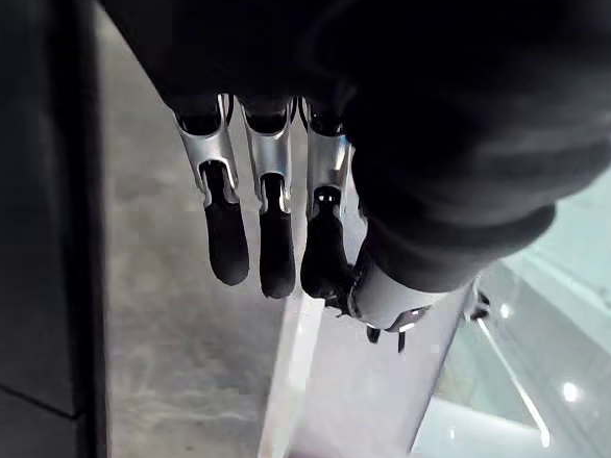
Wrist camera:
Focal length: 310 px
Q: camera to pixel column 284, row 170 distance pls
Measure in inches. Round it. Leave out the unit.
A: 5
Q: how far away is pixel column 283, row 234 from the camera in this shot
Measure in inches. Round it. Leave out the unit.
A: 5
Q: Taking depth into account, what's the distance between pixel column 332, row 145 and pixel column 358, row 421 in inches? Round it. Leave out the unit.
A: 35
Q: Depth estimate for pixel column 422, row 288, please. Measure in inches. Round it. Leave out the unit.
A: 3
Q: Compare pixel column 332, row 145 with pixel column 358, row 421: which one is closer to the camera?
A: pixel column 332, row 145
